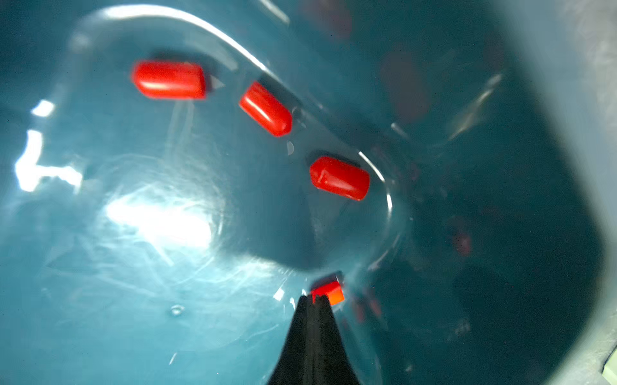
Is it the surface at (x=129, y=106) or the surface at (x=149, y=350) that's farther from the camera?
The surface at (x=149, y=350).
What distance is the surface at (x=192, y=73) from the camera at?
6.6 centimetres.
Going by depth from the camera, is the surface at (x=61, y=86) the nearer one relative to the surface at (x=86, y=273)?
Yes.
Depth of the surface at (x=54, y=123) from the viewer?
6.6 centimetres.
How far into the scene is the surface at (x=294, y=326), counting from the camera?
7.8 centimetres.
